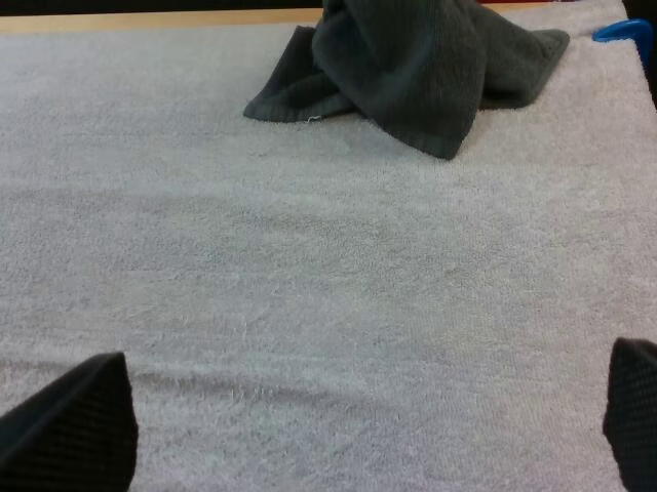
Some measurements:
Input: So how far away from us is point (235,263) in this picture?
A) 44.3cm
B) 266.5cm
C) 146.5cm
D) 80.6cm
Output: A
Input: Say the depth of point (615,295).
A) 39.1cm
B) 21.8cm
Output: A
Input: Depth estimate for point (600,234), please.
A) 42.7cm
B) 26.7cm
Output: A
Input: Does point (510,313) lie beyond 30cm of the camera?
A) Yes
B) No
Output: A
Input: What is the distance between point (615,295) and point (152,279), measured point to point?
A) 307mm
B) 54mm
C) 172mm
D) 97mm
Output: A
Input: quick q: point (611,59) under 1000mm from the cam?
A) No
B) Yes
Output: B
